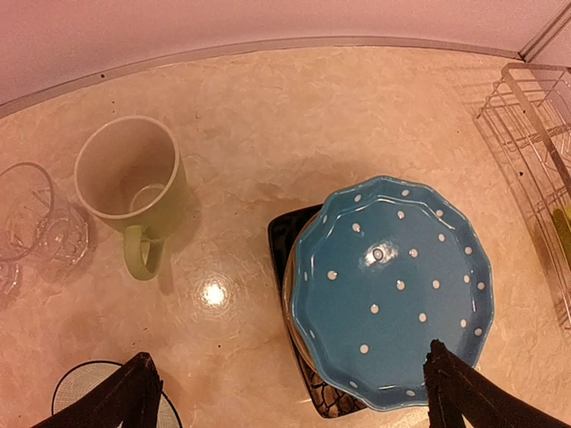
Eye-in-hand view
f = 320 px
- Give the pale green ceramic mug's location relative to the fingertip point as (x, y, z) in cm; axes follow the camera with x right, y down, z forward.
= (-15.0, -7.3, 18.9)
